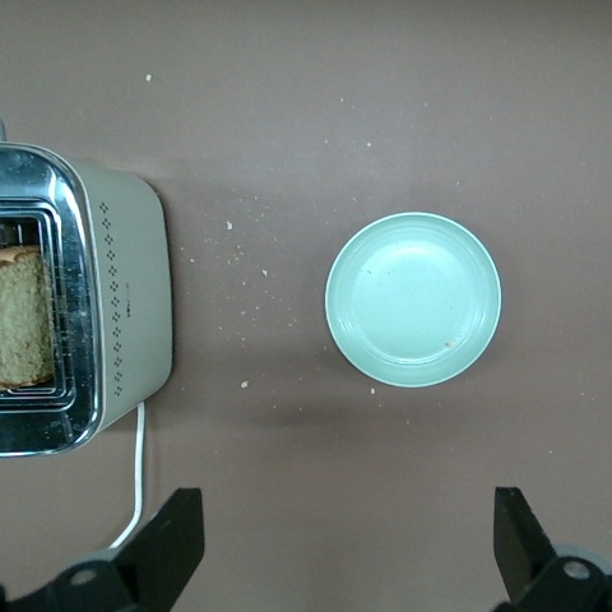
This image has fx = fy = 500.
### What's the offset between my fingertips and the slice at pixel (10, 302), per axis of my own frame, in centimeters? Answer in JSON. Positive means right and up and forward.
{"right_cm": -26.5, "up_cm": 5.1, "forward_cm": 20.4}

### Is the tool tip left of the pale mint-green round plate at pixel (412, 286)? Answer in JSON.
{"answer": true}

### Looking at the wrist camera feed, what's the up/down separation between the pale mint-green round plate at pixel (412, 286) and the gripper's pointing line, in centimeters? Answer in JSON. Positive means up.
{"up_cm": 5.5}

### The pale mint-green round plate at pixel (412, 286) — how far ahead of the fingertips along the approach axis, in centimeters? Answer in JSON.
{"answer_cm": 41.6}

